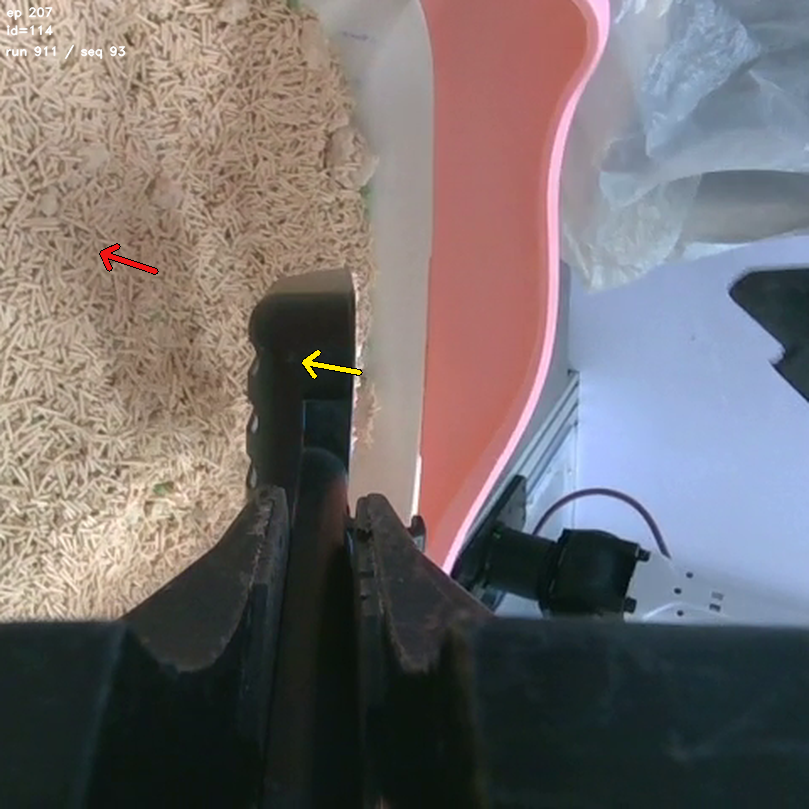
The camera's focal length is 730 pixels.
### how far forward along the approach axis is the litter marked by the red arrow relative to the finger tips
13.6 cm

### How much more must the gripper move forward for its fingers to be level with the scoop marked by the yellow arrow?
4.0 cm

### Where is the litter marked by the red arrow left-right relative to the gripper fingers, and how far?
8.1 cm left

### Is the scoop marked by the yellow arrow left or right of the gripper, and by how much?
0.3 cm left

